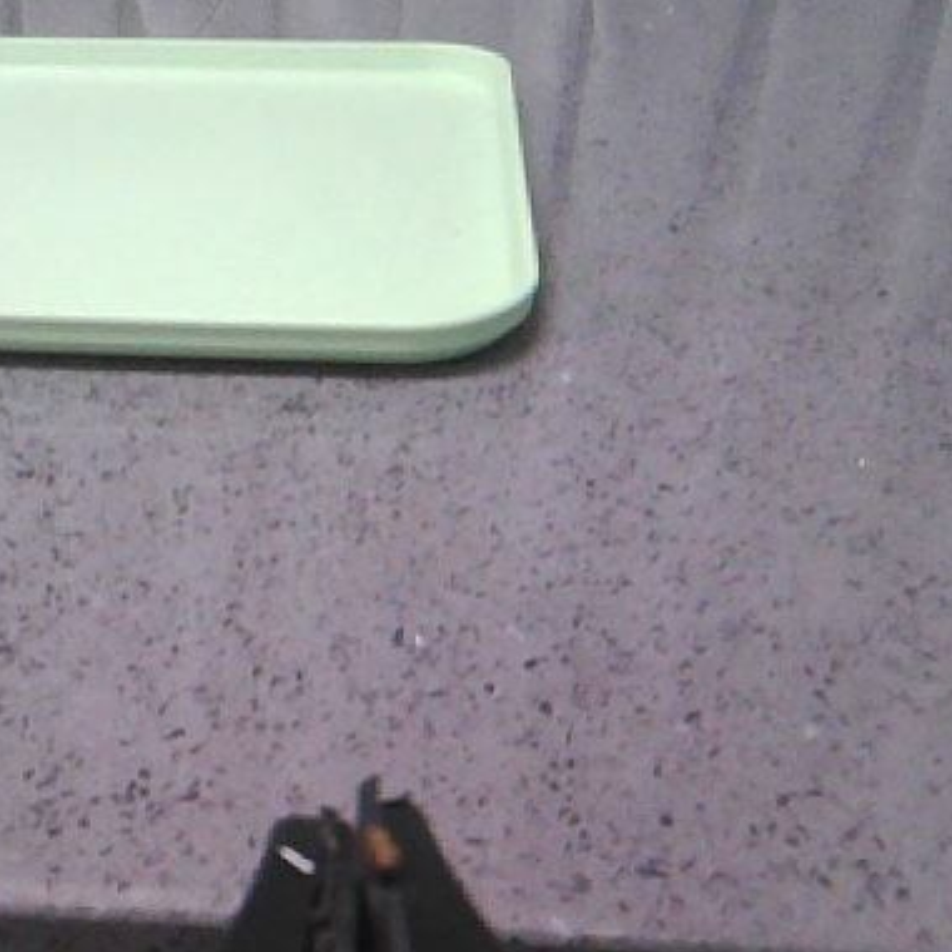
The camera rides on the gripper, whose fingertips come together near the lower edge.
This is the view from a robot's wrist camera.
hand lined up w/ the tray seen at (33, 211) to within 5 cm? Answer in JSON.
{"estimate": false}
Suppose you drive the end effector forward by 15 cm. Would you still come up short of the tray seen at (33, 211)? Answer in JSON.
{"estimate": true}
